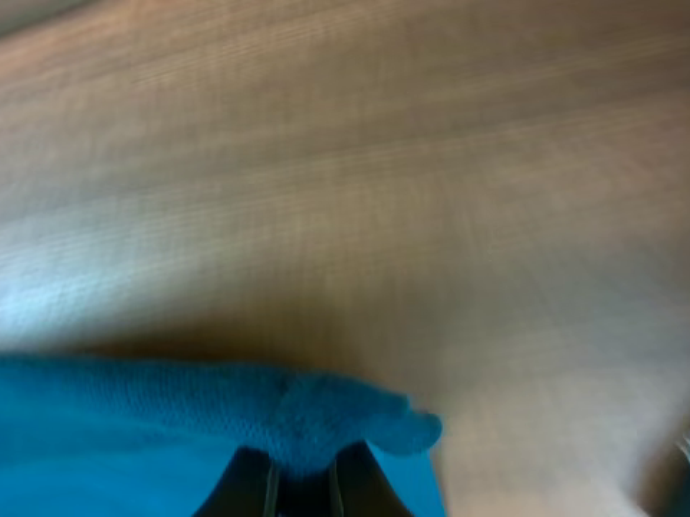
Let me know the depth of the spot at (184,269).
23.0 cm
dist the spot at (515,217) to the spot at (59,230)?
23.0 cm
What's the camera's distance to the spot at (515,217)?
22.2 cm
